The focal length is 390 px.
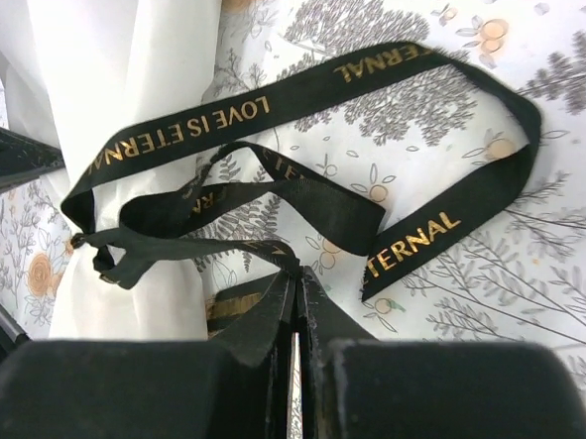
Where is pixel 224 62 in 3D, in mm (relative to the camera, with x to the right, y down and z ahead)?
(-48, -109, 273)

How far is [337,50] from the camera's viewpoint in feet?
0.75

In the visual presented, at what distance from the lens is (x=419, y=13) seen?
0.678ft

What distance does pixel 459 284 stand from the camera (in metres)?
0.18

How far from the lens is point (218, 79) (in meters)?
0.27

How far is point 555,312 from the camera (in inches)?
6.27

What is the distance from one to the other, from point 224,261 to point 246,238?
2.2 cm

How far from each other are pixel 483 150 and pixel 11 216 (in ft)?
1.43

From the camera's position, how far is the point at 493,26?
0.613 ft

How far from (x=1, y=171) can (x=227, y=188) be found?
6.11 inches

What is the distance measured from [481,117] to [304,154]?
0.315 feet

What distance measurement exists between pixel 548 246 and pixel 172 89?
0.21 metres

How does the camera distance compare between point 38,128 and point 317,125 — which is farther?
point 38,128

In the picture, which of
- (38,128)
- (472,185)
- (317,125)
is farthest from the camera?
(38,128)

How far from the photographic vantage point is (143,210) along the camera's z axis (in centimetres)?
20.5

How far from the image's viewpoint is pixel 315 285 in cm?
11.8

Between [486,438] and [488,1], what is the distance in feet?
0.72

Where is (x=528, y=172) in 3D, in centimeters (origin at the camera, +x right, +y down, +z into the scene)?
(10.5, -2.1, 16.9)

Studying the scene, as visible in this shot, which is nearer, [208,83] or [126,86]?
[126,86]

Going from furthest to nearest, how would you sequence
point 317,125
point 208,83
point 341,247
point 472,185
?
point 208,83, point 317,125, point 341,247, point 472,185

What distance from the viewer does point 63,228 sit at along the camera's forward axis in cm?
34.7

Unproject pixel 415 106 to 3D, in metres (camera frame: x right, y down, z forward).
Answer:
(0.064, -0.059, 0.201)

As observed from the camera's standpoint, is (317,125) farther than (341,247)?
Yes
